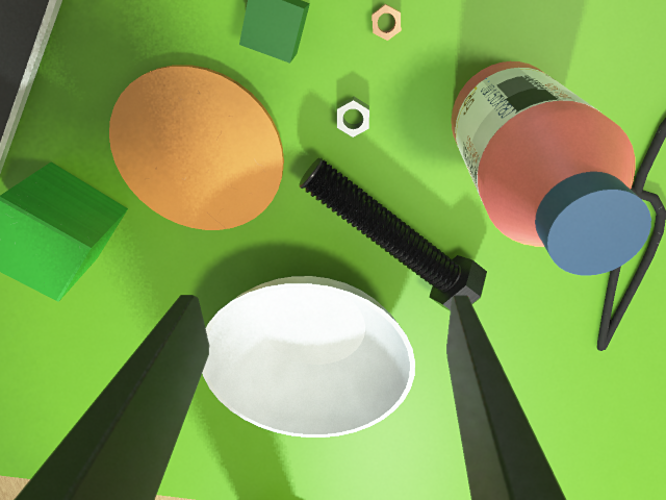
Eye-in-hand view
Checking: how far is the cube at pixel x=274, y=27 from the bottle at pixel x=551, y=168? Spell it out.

thirteen centimetres

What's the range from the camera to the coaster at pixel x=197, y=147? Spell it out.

twenty-five centimetres

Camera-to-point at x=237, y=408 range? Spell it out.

thirty-one centimetres

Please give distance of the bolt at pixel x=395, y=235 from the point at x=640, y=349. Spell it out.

twenty-one centimetres

